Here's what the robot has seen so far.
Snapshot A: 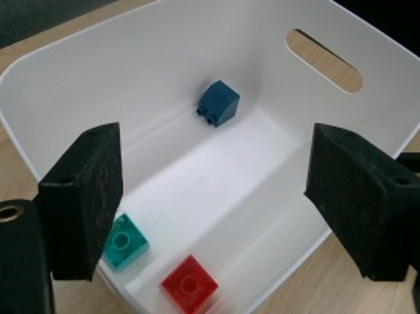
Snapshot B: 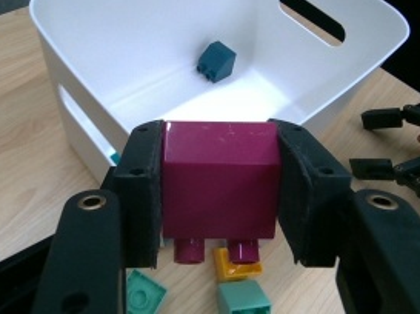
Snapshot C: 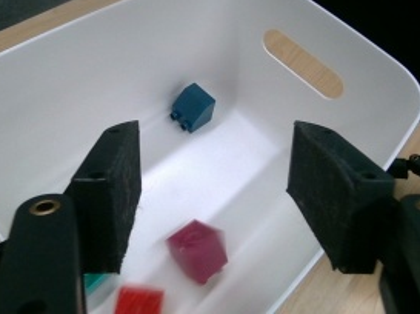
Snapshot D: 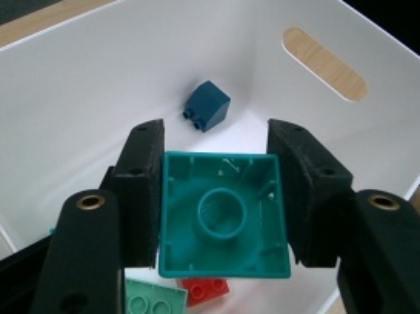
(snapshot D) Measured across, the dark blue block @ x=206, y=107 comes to 4.2 cm.
